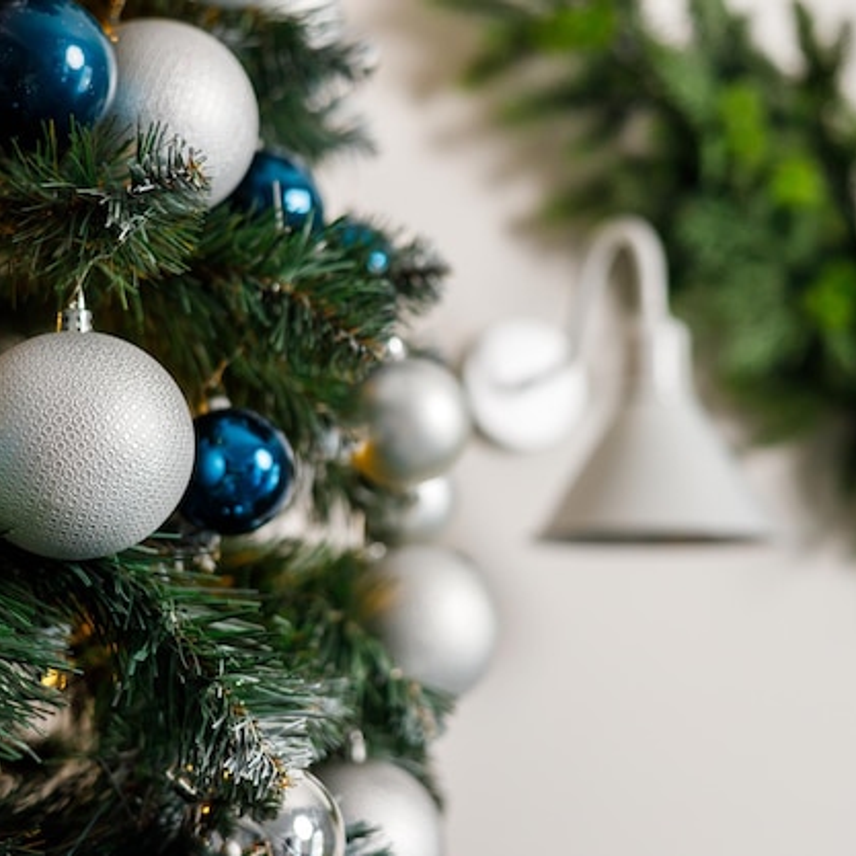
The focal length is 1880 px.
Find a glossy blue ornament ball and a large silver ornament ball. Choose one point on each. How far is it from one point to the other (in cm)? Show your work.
Glossy blue ornament ball: pixel (237, 473), depth ≈ 66.3 cm
Large silver ornament ball: pixel (74, 444), depth ≈ 60.1 cm
Gap across the image ≈ 4.4 cm
Depth gap = 66.3 - 60.1 = 6.2 cm
Total distance = sqrt(gap across the image^2 + depth gap^2) = sqrt(4.4^2 + 6.2^2) = 7.6 cm
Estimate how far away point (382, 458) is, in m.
0.785
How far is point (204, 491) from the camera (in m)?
0.663
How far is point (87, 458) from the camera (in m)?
0.602
